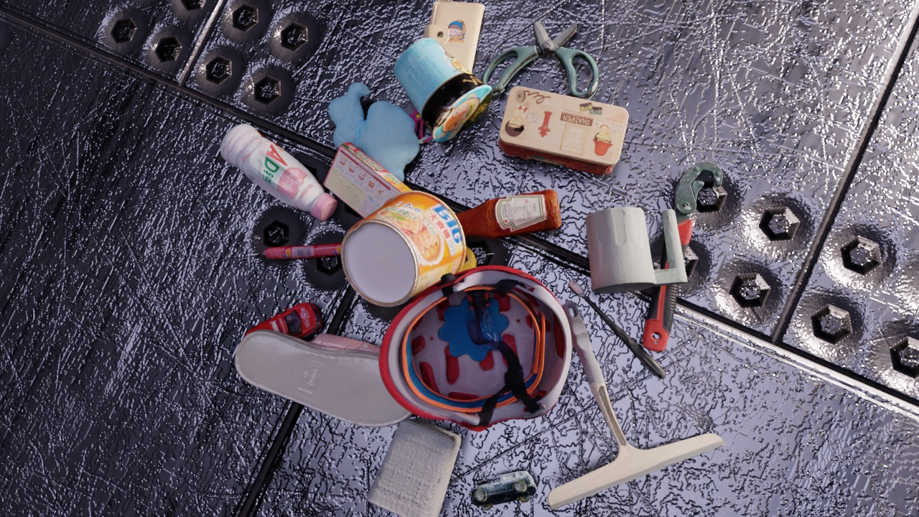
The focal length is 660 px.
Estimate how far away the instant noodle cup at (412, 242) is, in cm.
89.7
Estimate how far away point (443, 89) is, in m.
0.90
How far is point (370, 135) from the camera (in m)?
0.97
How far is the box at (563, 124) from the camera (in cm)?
93.5
